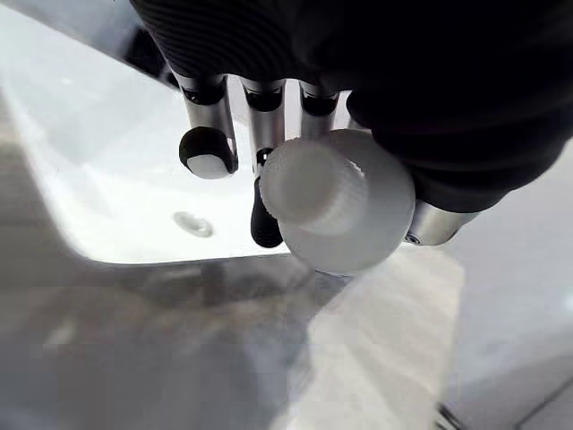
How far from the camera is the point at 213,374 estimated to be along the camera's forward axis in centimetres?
14.1

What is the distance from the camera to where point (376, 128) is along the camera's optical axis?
71mm

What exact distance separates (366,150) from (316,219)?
0.086 feet

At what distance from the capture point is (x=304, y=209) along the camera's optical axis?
73 millimetres

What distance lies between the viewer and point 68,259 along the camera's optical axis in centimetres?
14.4

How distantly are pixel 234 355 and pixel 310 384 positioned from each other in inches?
2.00

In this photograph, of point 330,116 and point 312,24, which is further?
point 330,116

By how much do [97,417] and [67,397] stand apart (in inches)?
0.52

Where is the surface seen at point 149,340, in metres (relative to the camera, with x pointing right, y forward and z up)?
(-0.073, 0.136, -0.059)

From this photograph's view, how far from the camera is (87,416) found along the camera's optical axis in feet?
0.322

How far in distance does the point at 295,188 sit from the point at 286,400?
5.17 inches

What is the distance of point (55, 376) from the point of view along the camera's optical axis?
0.103 metres

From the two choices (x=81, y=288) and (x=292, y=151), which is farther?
(x=81, y=288)

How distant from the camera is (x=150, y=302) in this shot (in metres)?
0.154

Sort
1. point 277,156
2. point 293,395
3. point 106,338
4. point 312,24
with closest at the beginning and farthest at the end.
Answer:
1. point 312,24
2. point 277,156
3. point 106,338
4. point 293,395

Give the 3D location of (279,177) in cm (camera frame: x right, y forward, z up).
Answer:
(-0.4, 7.7, 1.3)

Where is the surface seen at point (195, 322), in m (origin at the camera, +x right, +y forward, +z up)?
(-0.058, 0.159, -0.058)

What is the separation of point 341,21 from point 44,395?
0.490 feet

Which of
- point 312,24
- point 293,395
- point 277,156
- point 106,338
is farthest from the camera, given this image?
point 293,395

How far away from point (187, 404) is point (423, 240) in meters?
0.124

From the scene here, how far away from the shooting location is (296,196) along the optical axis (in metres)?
0.073

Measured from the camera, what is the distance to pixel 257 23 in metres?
0.062

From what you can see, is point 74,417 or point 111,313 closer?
point 74,417
